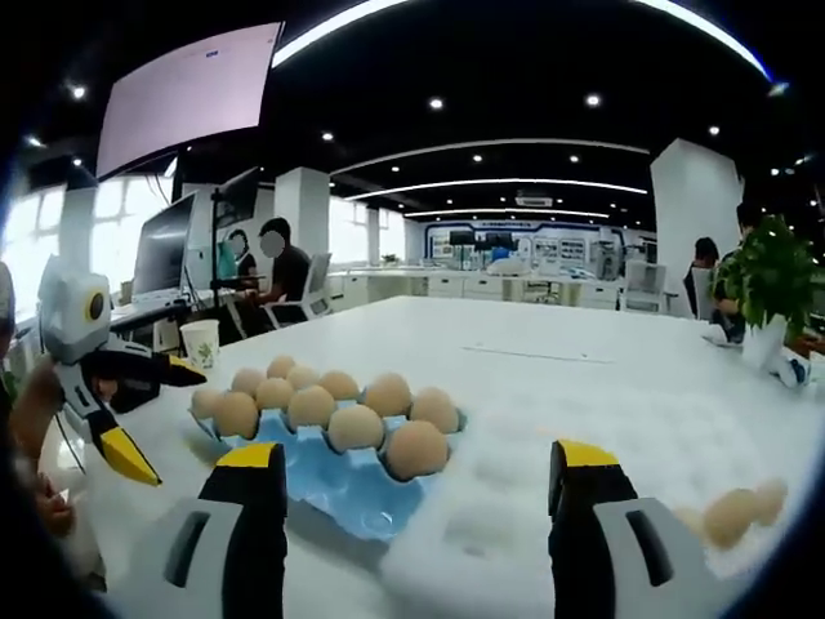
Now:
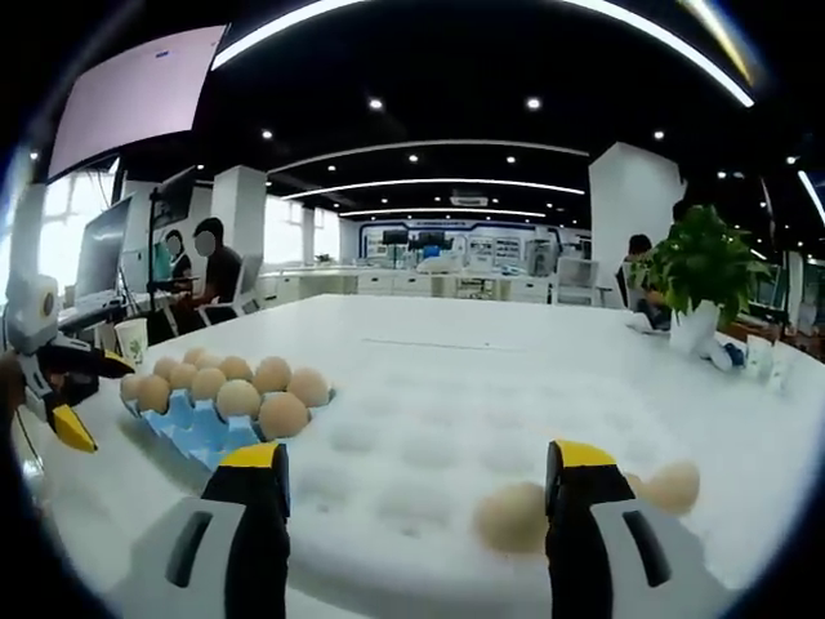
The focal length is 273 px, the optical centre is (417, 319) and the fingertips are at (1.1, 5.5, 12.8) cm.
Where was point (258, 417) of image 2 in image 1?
[382, 447]
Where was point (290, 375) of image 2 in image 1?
[411, 396]
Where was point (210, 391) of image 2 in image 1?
[315, 415]
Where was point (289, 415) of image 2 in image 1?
[422, 446]
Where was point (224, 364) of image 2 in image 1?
[325, 380]
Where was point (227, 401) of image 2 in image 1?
[342, 430]
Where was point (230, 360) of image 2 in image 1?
[331, 375]
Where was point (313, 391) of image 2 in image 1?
[441, 415]
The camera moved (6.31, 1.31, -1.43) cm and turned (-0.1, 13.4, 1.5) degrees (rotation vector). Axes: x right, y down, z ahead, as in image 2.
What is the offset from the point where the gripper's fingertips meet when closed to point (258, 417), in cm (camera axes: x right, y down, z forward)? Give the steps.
Match in image 1: (382, 447)
Lens distortion: too large to triangulate
Depth ≈ 17.5 cm
Right of the camera ≈ -12.2 cm
Down from the camera ≈ 7.5 cm
From the fingertips = (right, down, depth) - fingertips = (-12.2, 7.5, 17.5) - (1.1, 5.5, 12.8) = (-13.3, 2.0, 4.7) cm
Between the fingers? no
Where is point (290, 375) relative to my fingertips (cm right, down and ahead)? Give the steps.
Match in image 1: (411, 396)
Lens distortion: too large to triangulate
Depth ≈ 23.5 cm
Right of the camera ≈ -12.0 cm
Down from the camera ≈ 5.3 cm
From the fingertips = (right, down, depth) - fingertips = (-12.0, 5.3, 23.5) - (1.1, 5.5, 12.8) = (-13.1, -0.2, 10.7) cm
Between the fingers? no
